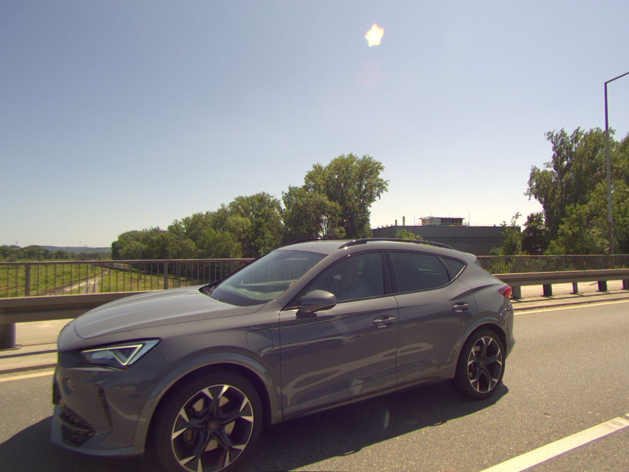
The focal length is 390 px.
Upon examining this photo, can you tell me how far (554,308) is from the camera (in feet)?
29.3

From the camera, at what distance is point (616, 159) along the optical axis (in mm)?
70830

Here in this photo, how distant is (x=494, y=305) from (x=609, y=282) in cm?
1332

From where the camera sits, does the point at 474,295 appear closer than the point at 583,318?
Yes

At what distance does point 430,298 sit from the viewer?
349 cm

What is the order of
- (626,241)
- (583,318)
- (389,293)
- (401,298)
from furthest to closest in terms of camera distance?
(626,241) → (583,318) → (389,293) → (401,298)

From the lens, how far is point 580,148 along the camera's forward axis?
7564 centimetres

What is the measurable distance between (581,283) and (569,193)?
250 ft

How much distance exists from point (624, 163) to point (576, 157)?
8.65m

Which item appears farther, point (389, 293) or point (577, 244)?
point (577, 244)

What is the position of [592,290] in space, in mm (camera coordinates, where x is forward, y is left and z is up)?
(11415, -8113, -1524)

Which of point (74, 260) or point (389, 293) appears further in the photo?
point (74, 260)

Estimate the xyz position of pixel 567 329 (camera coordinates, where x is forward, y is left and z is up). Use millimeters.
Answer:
(6806, -4420, -1559)

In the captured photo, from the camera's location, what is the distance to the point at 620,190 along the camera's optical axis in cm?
6072

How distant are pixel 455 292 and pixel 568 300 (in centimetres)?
802

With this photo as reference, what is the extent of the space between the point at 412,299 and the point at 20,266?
24.0 feet

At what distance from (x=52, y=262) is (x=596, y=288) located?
1440 centimetres

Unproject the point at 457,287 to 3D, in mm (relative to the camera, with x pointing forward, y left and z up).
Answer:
(3734, -1378, -478)

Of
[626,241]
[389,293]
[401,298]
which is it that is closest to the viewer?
[401,298]

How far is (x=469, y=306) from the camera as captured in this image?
3.73 meters

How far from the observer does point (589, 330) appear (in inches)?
266

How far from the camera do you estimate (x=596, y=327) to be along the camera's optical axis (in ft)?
23.1

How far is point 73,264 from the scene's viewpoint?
7.43m
